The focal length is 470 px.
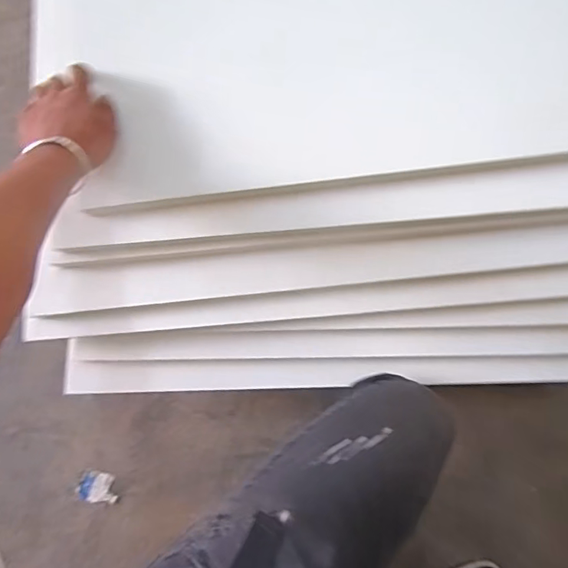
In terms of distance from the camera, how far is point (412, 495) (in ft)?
1.794

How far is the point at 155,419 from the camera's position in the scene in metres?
0.810

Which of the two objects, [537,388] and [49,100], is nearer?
[49,100]

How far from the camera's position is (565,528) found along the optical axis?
2.383 ft

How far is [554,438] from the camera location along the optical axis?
759 mm

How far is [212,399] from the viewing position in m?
0.803

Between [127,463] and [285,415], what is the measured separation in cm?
26.1

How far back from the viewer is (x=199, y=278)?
68.2 cm

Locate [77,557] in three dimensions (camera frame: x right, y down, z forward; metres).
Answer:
(-0.306, 0.412, 0.778)

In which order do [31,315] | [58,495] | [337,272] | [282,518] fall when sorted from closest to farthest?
1. [282,518]
2. [31,315]
3. [337,272]
4. [58,495]

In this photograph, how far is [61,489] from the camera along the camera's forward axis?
2.593ft

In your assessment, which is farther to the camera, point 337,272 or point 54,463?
point 54,463

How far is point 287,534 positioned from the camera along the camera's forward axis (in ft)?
1.536

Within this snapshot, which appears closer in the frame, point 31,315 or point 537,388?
point 31,315

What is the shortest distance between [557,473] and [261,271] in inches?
23.02

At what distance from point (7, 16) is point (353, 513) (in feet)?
3.555

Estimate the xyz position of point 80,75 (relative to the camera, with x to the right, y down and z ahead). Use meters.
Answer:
(-0.223, -0.237, 0.538)

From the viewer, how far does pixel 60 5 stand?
0.632 meters

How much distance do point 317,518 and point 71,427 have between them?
0.496 m

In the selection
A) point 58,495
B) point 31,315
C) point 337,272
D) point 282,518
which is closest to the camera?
point 282,518

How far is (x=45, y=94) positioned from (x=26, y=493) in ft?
1.995

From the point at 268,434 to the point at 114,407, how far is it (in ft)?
0.837

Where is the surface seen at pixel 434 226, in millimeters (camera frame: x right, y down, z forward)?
(225, -87, 661)
